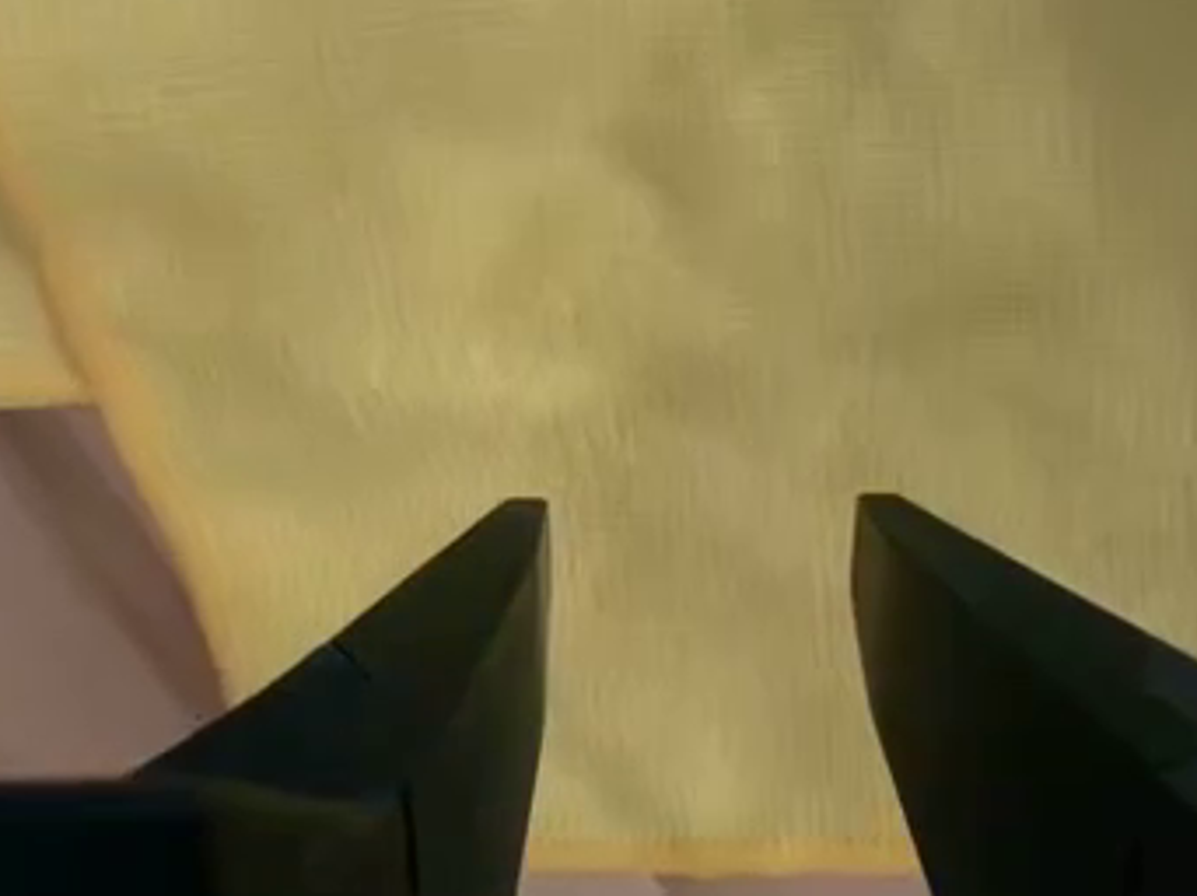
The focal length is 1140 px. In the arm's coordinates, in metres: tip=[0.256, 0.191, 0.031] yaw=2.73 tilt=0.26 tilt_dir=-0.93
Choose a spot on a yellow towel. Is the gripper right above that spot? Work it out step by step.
Yellow towel: pixel (680, 120)
Where the gripper would land: (741, 416)
Gap right in the image ≈ -0.009 m
Gap up in the image ≈ 0.038 m
Image right, in the arm's axes = (cos(yaw), sin(yaw)) = (cos(2.73), sin(2.73)) = (-0.916, 0.400)
Image up, in the arm's axes = (-sin(yaw), cos(yaw)) = (-0.400, -0.916)
Move = gap right × image right + gap up × image up = -0.009 × (-0.916, 0.400) + 0.038 × (-0.400, -0.916) = (-0.007, -0.038) m
Target = tip + move = (0.256, 0.191) + (-0.007, -0.038) = (0.249, 0.153) m
Distance to move = √((-0.007)² + (-0.038)²) = 0.039 m
Lined up (within 0.02 m)? 0.039 ≥ 0.02, so no
